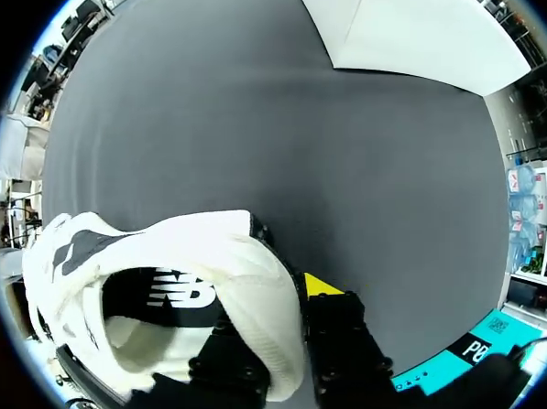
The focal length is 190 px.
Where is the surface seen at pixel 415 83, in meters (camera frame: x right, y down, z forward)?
(0.163, -0.145, 0.146)

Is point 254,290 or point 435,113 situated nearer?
point 254,290

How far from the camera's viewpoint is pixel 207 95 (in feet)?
0.528

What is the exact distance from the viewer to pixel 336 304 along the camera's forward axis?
0.259ft

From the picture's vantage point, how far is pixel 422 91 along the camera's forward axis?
146 millimetres

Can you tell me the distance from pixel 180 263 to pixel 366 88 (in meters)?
0.209

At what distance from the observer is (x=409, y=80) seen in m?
0.147

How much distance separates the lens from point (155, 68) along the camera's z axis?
168 mm

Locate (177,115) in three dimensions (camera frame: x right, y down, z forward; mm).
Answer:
(-99, -89, 163)

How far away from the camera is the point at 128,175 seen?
0.543ft

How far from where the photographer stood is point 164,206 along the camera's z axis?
0.161 metres

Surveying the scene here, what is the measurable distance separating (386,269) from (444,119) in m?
0.192

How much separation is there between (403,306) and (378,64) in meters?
0.256

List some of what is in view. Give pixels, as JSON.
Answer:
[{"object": "shoe", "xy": [168, 290]}]

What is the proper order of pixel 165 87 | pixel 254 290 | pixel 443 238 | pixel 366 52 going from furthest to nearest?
pixel 165 87 > pixel 443 238 > pixel 366 52 > pixel 254 290

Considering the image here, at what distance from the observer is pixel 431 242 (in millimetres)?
144

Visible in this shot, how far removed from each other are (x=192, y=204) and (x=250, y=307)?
119 millimetres
